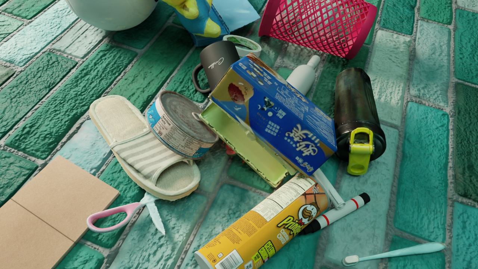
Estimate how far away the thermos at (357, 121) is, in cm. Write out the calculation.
Edge pixels: (355, 67), (362, 174)
Physical span across the view ≈ 20.8 cm
Apparent span = √((362 - 355)² + (174 - 67)²) = 107 px
Focal length ≈ 340 px
Depth = focal length · physical span / apparent span = 340 · 20.8 / 107 = 66.1 cm
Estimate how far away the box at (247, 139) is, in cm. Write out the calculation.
Edge pixels: (205, 109), (284, 178)
Physical span across the view ≈ 18.3 cm
Apparent span = √((284 - 205)² + (178 - 109)²) = 105 px
Depth = focal length · physical span / apparent span = 340 · 18.3 / 105 = 59.3 cm
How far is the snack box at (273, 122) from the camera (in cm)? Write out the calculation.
Edge pixels: (226, 72), (330, 156)
Physical span across the view ≈ 22.8 cm
Apparent span = √((330 - 226)² + (156 - 72)²) = 134 px
Depth = focal length · physical span / apparent span = 340 · 22.8 / 134 = 57.9 cm
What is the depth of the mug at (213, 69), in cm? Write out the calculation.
Edge pixels: (233, 43), (195, 87)
Physical span across the view ≈ 12.3 cm
Apparent span = √((233 - 195)² + (87 - 43)²) = 58 px
Depth = focal length · physical span / apparent span = 340 · 12.3 / 58 = 72.1 cm
